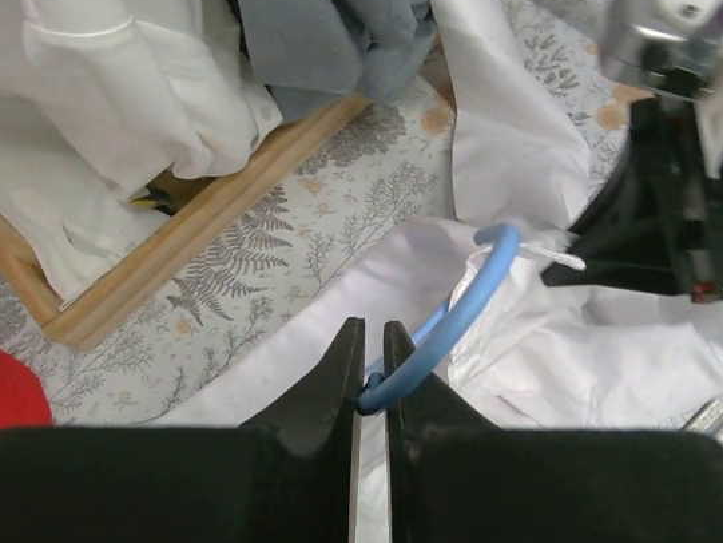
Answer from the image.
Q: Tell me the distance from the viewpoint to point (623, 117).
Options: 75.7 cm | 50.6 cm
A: 50.6 cm
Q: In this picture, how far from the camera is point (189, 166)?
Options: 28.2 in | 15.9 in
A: 15.9 in
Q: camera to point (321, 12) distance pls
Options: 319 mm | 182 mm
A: 319 mm
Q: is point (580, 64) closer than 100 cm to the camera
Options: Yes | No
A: Yes
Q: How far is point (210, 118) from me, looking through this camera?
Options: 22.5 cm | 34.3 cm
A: 34.3 cm
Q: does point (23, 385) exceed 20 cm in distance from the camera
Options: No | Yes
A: Yes
